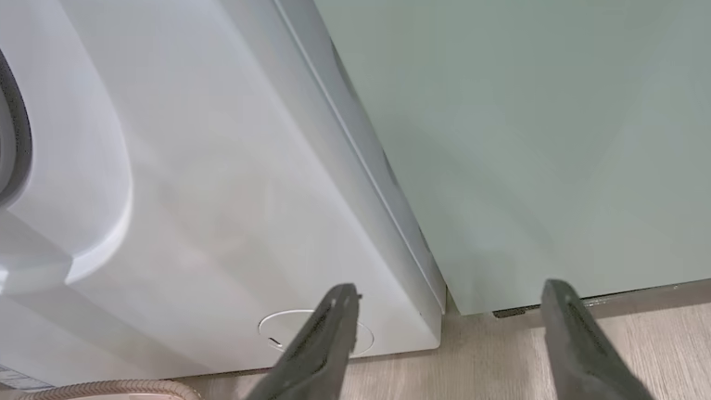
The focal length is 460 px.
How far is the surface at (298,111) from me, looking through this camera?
Around 10 in.
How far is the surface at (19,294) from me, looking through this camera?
Around 18 in.
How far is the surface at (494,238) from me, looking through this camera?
Around 13 in.
